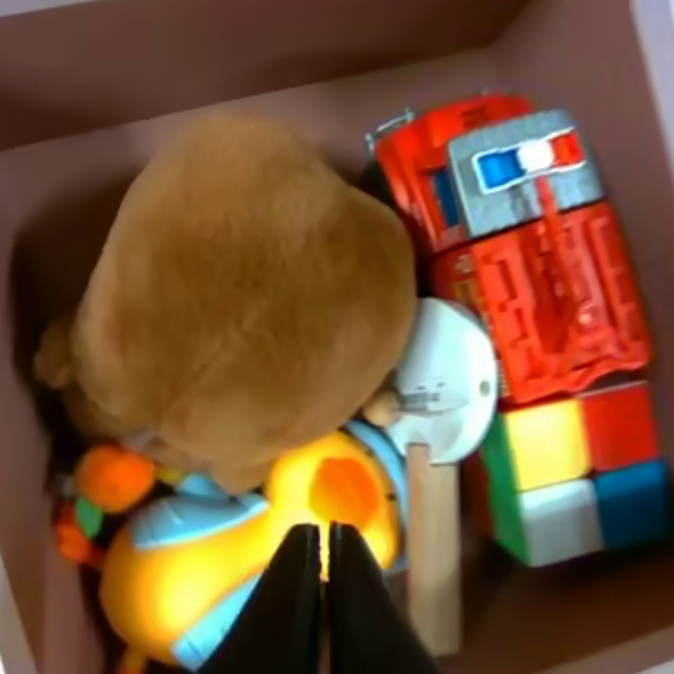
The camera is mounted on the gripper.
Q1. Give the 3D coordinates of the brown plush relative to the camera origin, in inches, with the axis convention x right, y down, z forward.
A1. [-0.8, -0.4, 6.0]

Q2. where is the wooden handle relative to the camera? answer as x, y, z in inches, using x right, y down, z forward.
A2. [1.2, 2.5, 6.9]

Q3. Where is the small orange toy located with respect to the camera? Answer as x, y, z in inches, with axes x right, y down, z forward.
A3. [-2.5, 1.6, 6.9]

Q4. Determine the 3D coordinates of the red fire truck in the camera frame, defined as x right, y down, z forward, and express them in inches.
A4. [2.2, -1.0, 6.5]

